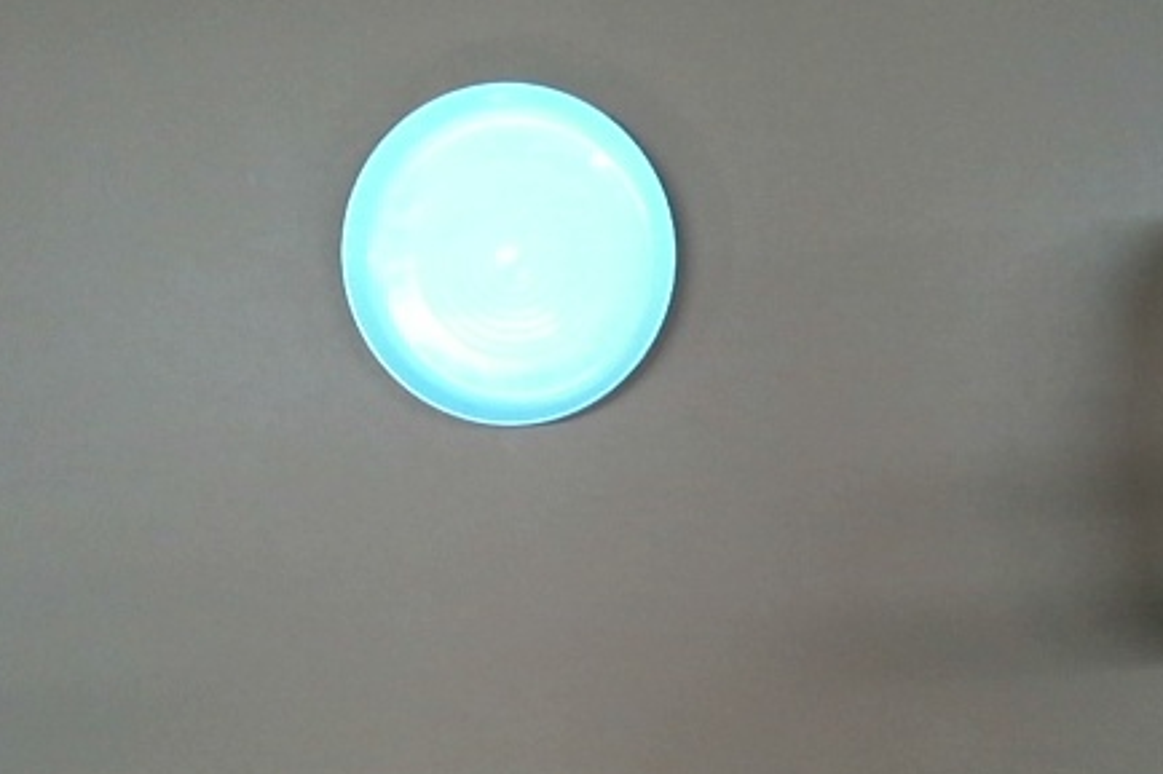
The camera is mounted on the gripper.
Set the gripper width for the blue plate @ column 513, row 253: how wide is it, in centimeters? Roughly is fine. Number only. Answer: 19
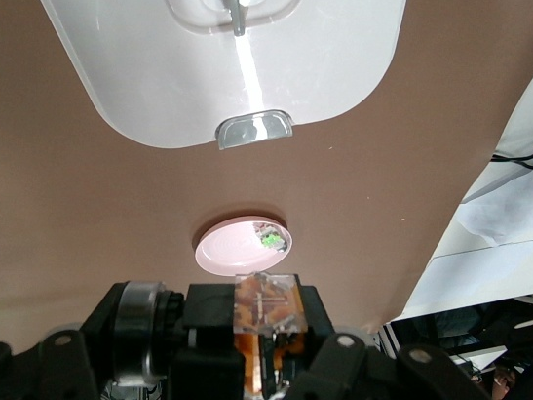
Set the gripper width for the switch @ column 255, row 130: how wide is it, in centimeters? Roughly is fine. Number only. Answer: 2
